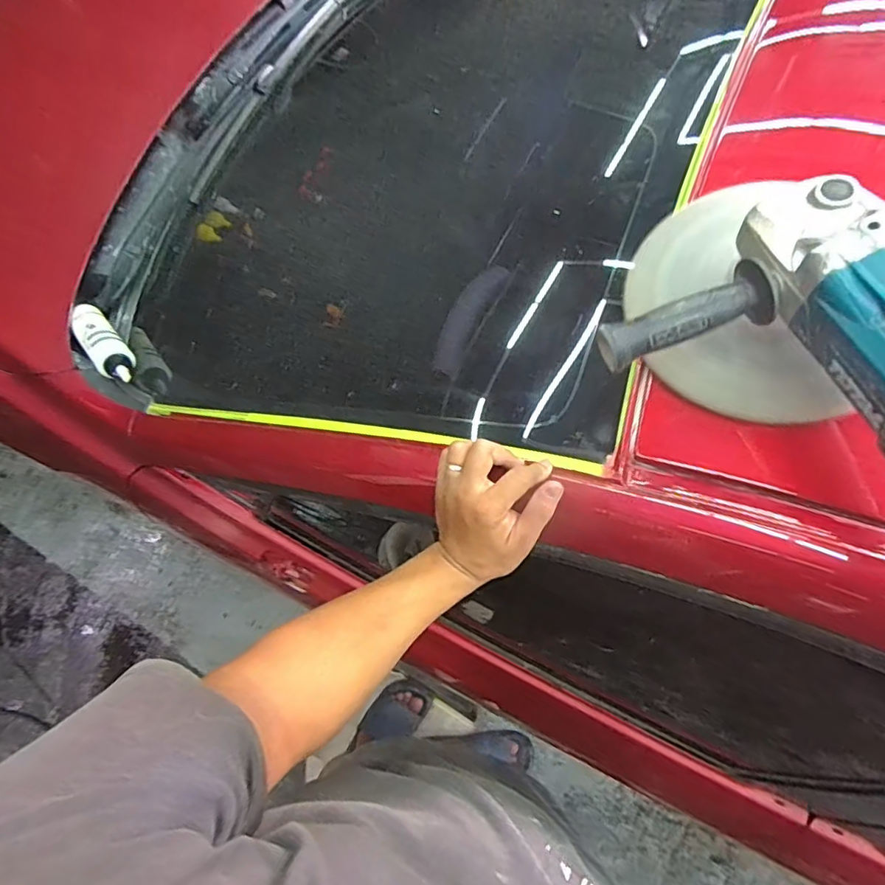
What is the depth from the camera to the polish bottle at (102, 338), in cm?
88.2
